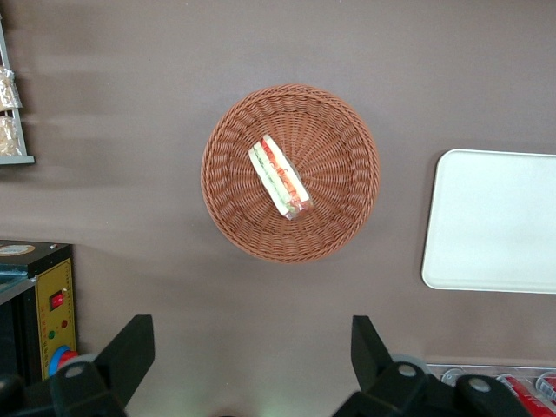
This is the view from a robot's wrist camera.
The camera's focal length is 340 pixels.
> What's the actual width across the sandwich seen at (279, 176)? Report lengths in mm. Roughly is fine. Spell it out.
Fifty-one millimetres.
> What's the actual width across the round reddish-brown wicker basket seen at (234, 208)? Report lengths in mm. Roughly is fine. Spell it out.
Two hundred ninety-three millimetres.
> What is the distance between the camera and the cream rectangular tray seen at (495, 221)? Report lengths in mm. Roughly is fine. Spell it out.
Six hundred twenty-nine millimetres.
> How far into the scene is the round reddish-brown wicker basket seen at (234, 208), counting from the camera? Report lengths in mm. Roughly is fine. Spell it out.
Six hundred two millimetres.
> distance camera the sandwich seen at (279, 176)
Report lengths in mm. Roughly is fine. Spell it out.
Five hundred sixteen millimetres.
